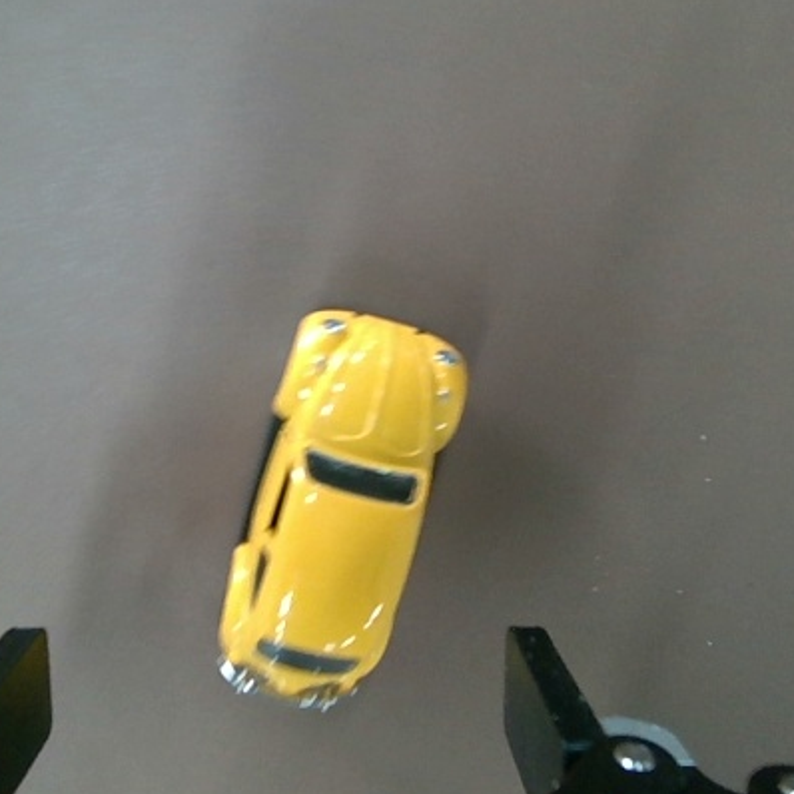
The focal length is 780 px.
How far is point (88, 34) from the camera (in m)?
0.198
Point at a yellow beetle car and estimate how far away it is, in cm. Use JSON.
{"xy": [372, 394], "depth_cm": 19.2}
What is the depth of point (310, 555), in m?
0.187
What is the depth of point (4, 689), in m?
0.130
